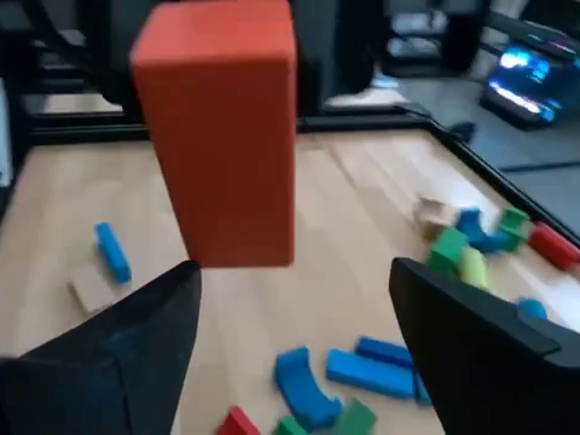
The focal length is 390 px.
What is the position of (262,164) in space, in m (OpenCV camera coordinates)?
(-0.006, -0.011, 0.084)

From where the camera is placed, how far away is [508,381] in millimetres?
68

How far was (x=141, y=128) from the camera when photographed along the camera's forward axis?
0.631 meters

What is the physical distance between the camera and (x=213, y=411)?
32.3 centimetres

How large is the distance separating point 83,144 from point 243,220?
0.614 meters

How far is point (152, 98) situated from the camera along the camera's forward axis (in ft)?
0.235

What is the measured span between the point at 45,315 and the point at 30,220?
155mm

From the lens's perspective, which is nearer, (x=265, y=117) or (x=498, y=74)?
(x=265, y=117)

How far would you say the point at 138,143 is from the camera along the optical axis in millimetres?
630

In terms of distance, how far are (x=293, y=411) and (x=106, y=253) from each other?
0.248 meters

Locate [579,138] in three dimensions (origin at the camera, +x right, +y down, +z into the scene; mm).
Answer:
(2170, -597, 3133)

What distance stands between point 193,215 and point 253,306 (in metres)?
0.333

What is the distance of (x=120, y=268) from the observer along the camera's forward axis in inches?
15.53

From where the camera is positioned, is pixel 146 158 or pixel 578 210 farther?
pixel 578 210

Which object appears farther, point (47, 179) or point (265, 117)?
point (47, 179)

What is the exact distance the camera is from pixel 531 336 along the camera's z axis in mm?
68

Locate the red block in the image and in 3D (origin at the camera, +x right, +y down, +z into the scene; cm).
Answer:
(218, 127), at (-1.4, -1.8, 7.7)

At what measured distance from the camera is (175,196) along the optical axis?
0.292 ft
